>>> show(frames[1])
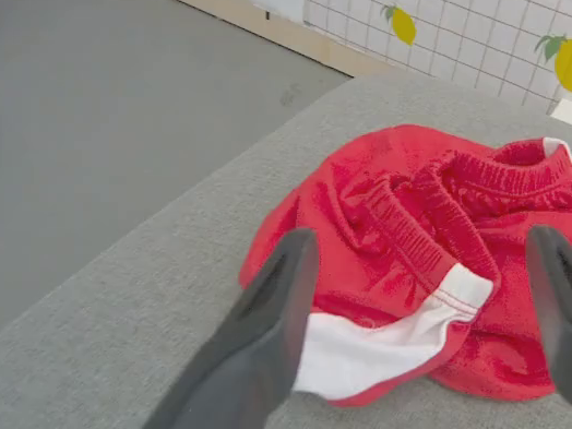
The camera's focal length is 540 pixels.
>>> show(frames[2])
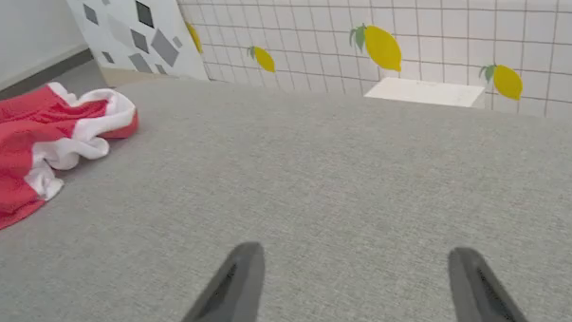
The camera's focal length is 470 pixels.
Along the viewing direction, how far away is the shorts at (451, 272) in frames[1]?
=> Approx. 21.9 centimetres.
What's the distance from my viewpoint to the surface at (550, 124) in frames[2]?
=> Approx. 32.6 centimetres.
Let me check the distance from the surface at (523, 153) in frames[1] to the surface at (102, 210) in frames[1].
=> Approx. 72.7 centimetres.
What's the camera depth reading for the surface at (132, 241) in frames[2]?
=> Approx. 31.1 centimetres.
